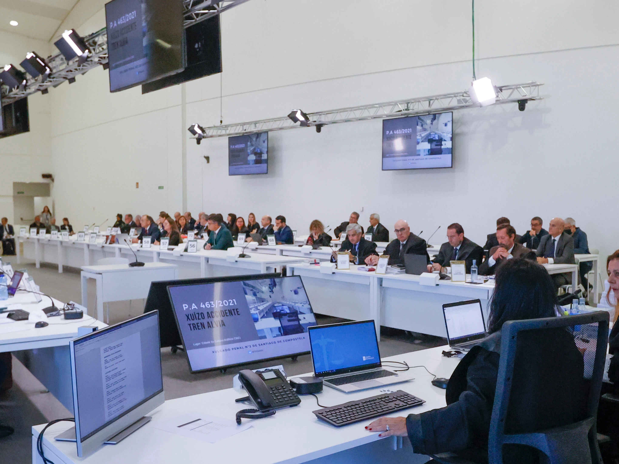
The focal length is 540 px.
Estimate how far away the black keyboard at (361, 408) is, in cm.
191.4
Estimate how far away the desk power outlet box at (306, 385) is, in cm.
212.7
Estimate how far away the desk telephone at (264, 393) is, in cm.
199.3
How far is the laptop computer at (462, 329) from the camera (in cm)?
288.3
